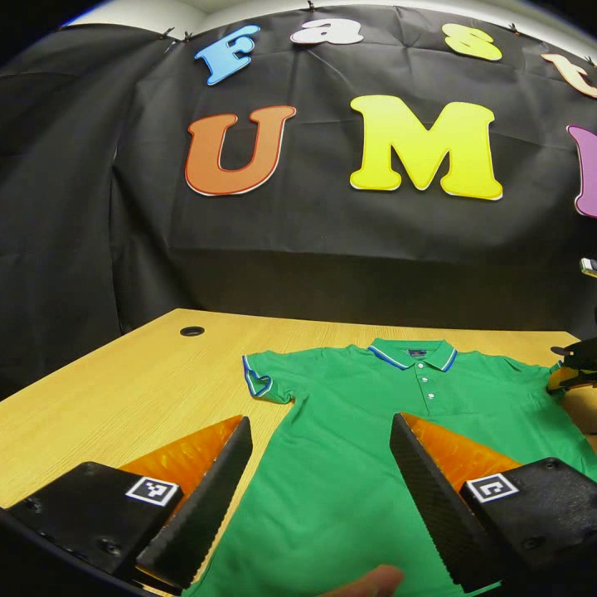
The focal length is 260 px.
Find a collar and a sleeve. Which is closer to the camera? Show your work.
Collar: at (390, 349), depth ≈ 44.5 cm
Sleeve: at (280, 376), depth ≈ 35.3 cm
Comparison: 35.3 < 44.5
Answer: sleeve
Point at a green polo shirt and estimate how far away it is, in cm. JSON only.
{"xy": [428, 382], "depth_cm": 35.3}
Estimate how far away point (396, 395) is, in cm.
33.0
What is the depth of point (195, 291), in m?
0.62
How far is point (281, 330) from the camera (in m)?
0.55
